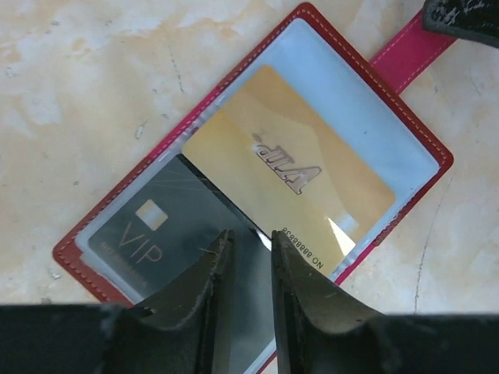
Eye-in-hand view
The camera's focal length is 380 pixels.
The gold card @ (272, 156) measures 5.5 centimeters across.
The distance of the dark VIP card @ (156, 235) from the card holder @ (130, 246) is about 1.2 centimeters.
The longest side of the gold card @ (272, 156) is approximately 8.7 centimeters.
